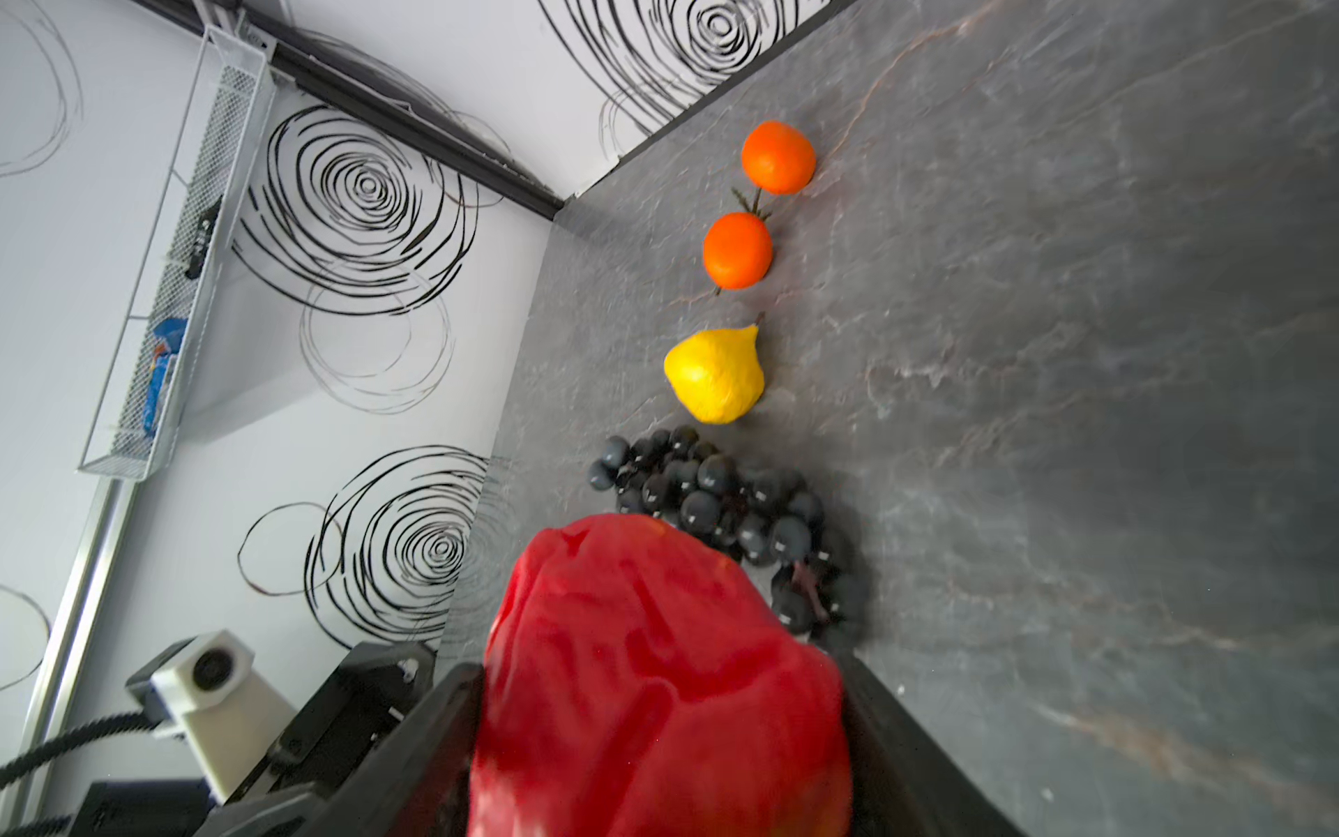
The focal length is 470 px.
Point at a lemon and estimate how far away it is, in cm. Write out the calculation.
Position in the image: (713, 370)
Edges: (708, 331), (720, 423)
Span in the image = sqrt((720 - 708)^2 + (423 - 331)^2) = 93 px
Real span ≈ 4.9 cm
Distance = focal length * real span / span in the image = 470 * 4.9 / 93 = 24.8 cm
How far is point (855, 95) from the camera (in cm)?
27.5
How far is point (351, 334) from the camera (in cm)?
66.0
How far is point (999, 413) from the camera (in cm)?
17.7
